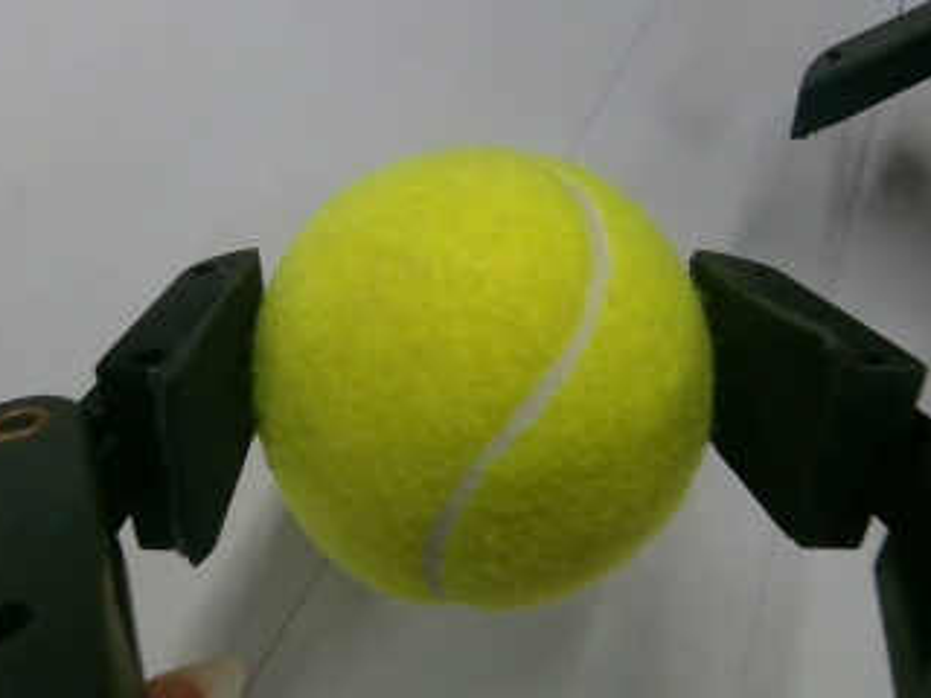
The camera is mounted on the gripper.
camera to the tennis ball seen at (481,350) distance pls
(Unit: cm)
~7.4 cm
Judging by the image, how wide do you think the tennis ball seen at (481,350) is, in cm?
~6.4 cm
